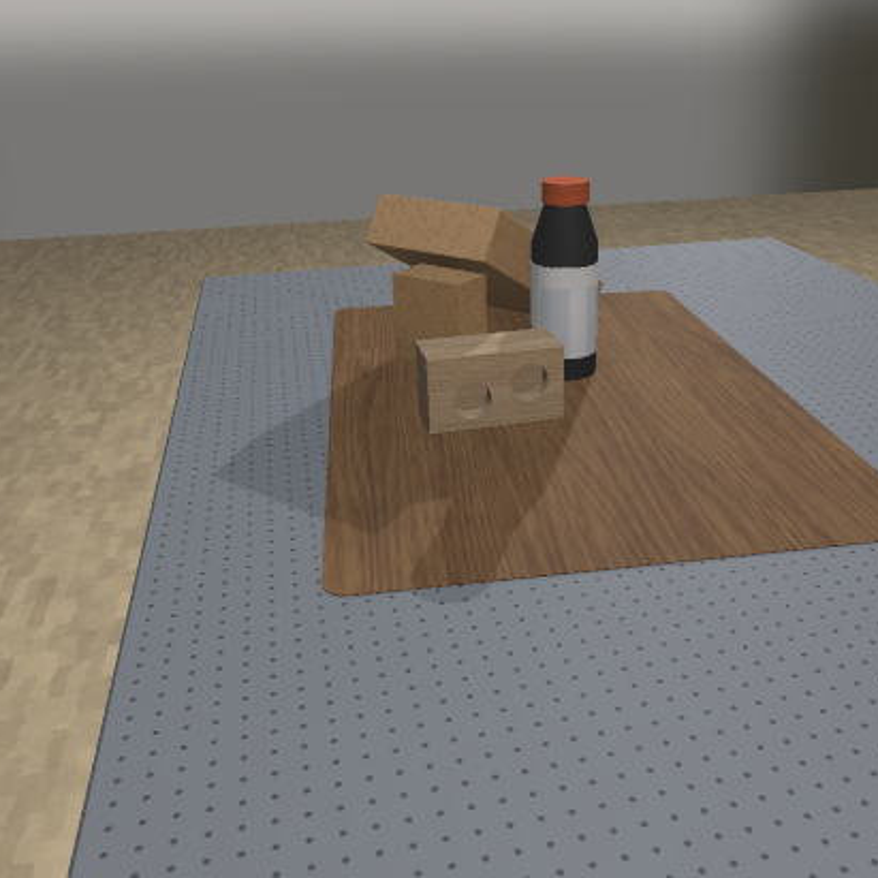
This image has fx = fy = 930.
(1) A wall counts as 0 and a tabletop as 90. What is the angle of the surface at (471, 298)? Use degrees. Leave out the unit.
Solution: 0
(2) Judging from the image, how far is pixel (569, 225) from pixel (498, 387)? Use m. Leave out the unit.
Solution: 0.115
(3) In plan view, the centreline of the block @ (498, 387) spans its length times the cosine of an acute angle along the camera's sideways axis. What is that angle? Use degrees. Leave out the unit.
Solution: 12
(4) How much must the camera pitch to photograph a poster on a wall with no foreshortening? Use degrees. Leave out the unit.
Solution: 25
